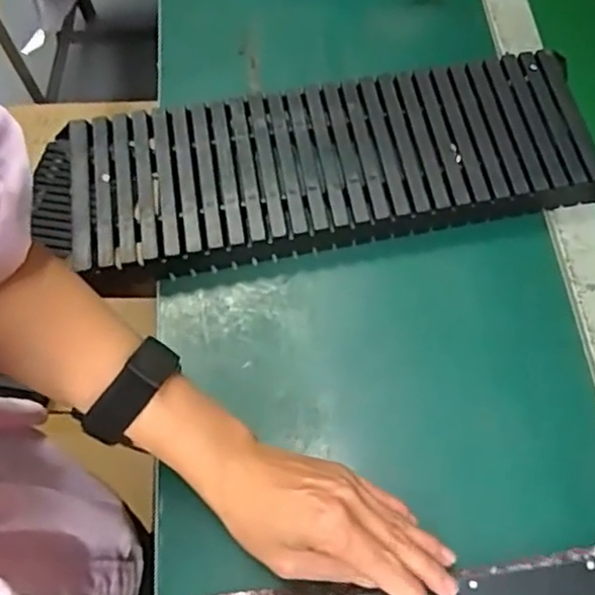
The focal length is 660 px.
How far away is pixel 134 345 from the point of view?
36.9 centimetres

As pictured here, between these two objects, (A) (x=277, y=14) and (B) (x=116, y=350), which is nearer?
(B) (x=116, y=350)

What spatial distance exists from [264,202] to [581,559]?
1.044 feet

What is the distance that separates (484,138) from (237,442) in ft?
0.982

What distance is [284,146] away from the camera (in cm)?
52.1

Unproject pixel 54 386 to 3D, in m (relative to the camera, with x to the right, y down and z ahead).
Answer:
(-0.122, 0.045, 0.357)

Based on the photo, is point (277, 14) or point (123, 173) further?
point (277, 14)

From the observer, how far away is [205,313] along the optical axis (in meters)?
0.498

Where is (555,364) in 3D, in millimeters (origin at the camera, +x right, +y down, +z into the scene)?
(181, 47, 450)

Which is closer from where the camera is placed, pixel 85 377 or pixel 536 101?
pixel 85 377

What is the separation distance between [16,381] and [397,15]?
0.474m

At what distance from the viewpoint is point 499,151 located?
0.500 m

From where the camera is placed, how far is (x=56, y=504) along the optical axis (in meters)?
0.393

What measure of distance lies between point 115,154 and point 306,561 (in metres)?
0.339

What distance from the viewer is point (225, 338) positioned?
0.487 m

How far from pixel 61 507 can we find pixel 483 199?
0.343m

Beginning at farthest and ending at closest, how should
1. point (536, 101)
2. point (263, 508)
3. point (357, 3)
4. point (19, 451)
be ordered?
point (357, 3) → point (536, 101) → point (19, 451) → point (263, 508)

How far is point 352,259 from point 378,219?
1.57 inches

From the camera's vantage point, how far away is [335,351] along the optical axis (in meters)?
0.477

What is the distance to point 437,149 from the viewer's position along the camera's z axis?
0.505 metres

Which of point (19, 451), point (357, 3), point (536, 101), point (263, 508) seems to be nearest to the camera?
point (263, 508)

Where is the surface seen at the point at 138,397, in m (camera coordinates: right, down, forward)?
(-0.084, 0.053, 0.372)

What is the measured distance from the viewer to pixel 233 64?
2.216 ft
